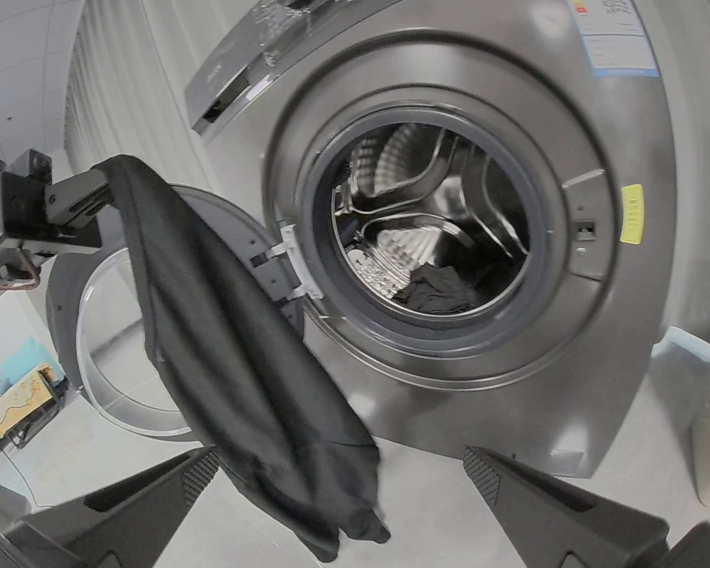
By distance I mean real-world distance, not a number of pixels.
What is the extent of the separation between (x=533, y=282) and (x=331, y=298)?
11.81 inches

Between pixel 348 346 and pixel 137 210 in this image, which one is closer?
pixel 137 210

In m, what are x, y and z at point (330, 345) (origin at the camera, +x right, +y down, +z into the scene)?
(-0.047, 0.119, 0.496)

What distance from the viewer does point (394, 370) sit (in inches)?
17.38

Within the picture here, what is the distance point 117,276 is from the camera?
29.5 centimetres

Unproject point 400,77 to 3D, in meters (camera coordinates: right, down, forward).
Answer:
(0.049, -0.214, 0.237)

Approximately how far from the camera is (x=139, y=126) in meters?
1.101

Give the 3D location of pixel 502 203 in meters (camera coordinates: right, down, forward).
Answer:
(0.293, -0.164, 0.483)

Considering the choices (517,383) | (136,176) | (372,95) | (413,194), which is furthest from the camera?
(413,194)

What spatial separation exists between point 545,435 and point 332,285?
1.415ft

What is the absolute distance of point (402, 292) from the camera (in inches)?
21.95

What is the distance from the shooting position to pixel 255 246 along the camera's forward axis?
384 mm

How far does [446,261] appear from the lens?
601mm

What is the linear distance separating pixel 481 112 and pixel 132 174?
0.294 meters

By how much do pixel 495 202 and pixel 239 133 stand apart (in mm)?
478

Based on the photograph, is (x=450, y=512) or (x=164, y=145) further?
(x=164, y=145)

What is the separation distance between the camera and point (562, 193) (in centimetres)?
21.5

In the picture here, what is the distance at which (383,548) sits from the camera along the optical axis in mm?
345

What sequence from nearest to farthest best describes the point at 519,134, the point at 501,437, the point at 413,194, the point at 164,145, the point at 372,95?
the point at 519,134 < the point at 372,95 < the point at 501,437 < the point at 413,194 < the point at 164,145

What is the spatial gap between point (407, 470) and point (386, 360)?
0.957 ft

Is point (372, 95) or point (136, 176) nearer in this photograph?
point (136, 176)

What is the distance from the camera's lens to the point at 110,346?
0.981 feet

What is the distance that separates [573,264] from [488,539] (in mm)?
473
